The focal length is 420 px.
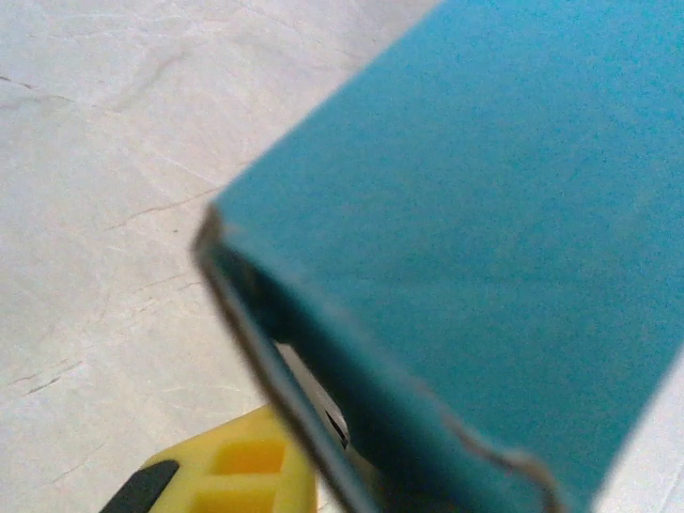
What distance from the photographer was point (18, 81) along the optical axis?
155 mm

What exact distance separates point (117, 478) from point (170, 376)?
1.29 inches

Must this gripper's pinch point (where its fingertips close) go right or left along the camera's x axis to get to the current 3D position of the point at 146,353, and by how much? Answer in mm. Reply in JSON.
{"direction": "left", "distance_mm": 64}

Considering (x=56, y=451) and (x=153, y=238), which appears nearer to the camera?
(x=56, y=451)

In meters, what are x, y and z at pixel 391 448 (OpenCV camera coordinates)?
(0.009, 0.031, 0.068)

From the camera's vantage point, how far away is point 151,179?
0.16m

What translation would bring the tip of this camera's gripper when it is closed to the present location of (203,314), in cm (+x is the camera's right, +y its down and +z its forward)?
(-4.8, -1.5, 5.5)

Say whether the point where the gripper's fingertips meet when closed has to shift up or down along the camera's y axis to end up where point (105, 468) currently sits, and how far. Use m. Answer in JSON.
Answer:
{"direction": "down", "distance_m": 0.030}

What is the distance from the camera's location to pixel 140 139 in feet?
0.53

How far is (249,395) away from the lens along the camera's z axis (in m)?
0.14

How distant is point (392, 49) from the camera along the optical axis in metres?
0.20

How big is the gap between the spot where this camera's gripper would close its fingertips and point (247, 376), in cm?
6.2

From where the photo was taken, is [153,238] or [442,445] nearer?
[442,445]

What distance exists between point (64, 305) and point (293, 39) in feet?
0.48

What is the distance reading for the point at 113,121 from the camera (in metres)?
0.16

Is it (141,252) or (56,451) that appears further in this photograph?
(141,252)

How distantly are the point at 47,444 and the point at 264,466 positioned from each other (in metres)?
0.10

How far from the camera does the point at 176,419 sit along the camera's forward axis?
13.7cm

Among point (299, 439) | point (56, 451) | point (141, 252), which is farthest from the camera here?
point (141, 252)

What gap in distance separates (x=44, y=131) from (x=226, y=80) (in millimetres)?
72

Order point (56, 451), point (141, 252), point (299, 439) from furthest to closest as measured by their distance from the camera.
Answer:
point (141, 252) → point (56, 451) → point (299, 439)

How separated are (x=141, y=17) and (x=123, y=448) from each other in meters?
0.17

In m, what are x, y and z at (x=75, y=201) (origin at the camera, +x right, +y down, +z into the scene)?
(-0.093, -0.020, 0.148)

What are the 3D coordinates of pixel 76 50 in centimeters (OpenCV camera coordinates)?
(-10.3, -8.2, 16.4)

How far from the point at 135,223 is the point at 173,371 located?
0.179 feet

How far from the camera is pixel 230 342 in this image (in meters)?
0.15

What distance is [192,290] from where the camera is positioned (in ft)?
0.49
